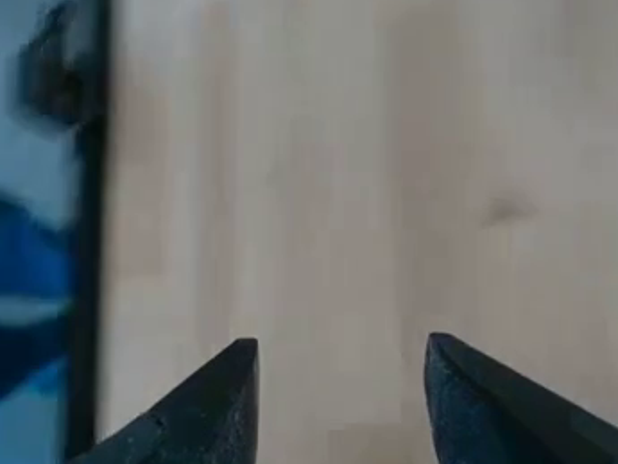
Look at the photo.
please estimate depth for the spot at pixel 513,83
~0.300 metres

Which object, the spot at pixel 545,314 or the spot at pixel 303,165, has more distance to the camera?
the spot at pixel 303,165

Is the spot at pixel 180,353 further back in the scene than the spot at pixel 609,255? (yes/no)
yes

